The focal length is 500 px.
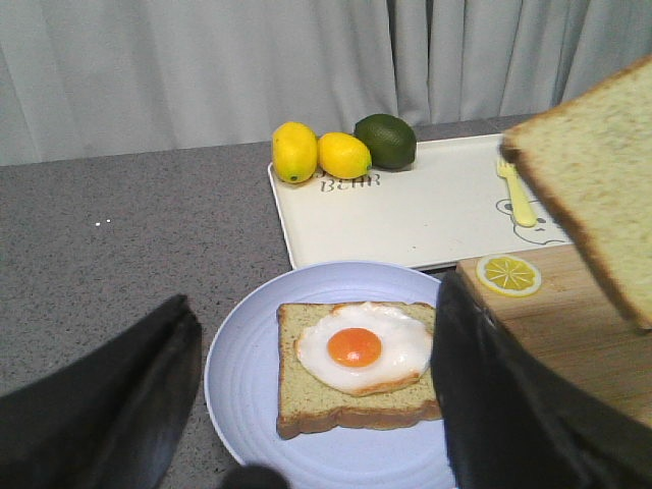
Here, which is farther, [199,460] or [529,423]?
[199,460]

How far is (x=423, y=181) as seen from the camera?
646mm

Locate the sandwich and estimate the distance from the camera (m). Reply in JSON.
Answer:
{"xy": [357, 358], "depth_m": 0.363}

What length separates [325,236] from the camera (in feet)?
1.811

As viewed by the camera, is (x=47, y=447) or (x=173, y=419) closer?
(x=47, y=447)

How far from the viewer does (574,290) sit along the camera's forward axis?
44.8 centimetres

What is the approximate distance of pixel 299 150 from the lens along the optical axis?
615 mm

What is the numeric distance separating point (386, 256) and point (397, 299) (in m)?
0.081

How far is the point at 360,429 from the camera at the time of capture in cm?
35.3

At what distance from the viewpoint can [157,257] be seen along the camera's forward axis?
52.5 centimetres

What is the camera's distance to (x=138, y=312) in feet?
1.500

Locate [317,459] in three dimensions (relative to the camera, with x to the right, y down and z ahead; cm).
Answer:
(-0.6, 15.9, 33.5)

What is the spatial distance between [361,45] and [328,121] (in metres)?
0.123

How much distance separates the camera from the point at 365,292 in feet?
1.487

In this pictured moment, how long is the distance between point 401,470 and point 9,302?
0.384m

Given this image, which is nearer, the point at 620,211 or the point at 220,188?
the point at 620,211

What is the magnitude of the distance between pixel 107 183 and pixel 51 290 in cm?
20.9

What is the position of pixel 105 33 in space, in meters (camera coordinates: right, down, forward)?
(-0.276, -0.235, 0.627)
